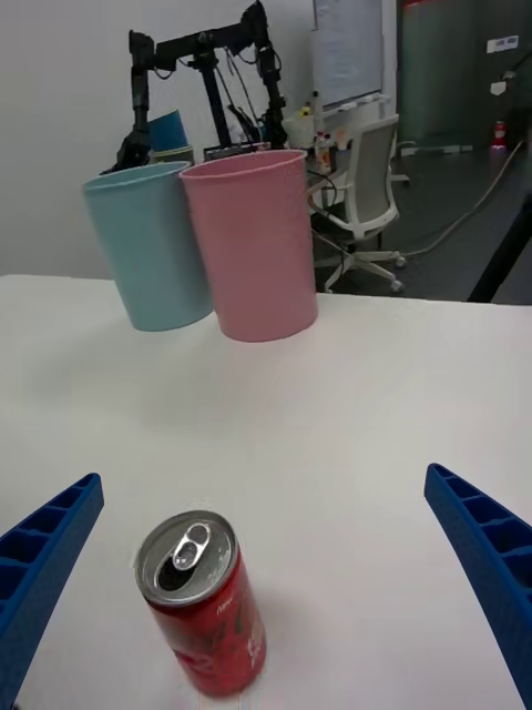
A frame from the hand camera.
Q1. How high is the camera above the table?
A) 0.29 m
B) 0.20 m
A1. A

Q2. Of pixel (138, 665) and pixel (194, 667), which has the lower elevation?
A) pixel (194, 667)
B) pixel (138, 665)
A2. B

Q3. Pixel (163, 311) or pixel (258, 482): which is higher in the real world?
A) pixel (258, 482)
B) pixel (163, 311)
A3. B

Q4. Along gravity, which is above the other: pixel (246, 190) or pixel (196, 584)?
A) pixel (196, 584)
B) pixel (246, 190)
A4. B

